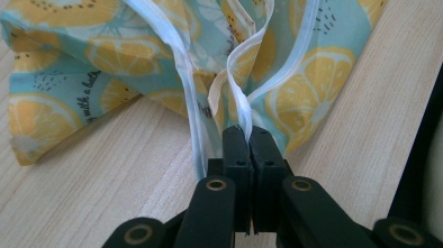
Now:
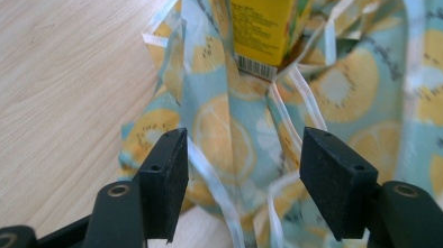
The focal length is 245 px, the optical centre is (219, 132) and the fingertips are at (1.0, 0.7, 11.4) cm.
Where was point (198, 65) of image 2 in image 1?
out of view
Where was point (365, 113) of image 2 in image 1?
out of view
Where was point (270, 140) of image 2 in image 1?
[214, 13]
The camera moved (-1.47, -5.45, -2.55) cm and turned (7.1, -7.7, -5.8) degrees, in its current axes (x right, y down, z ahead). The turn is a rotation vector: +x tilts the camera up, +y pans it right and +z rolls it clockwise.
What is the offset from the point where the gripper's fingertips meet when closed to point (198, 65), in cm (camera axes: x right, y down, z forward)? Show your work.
Match in image 1: out of view, so can't triangulate
Estimated depth ≈ 14.1 cm
Right of the camera = (x - centre x) × depth / focal length = (198 - 219) × 14.1 / 245 = -1.2 cm
Down from the camera = (y - centre y) × depth / focal length = (65 - 132) × 14.1 / 245 = -3.9 cm
Offset = (right, down, depth) - fingertips = (-1.2, -3.9, 14.1) - (1.0, 0.7, 11.4) = (-2.2, -4.6, 2.7) cm
If I closed now, would that point be between the fingertips? no
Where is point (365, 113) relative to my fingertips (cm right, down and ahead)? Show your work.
Match in image 1: out of view, so can't triangulate
Estimated depth ≈ 13.6 cm
Right of the camera = (x - centre x) × depth / focal length = (365 - 219) × 13.6 / 245 = 8.1 cm
Down from the camera = (y - centre y) × depth / focal length = (113 - 132) × 13.6 / 245 = -1.1 cm
Offset = (right, down, depth) - fingertips = (8.1, -1.1, 13.6) - (1.0, 0.7, 11.4) = (7.1, -1.8, 2.2) cm
If I closed now, would that point be between the fingertips? no
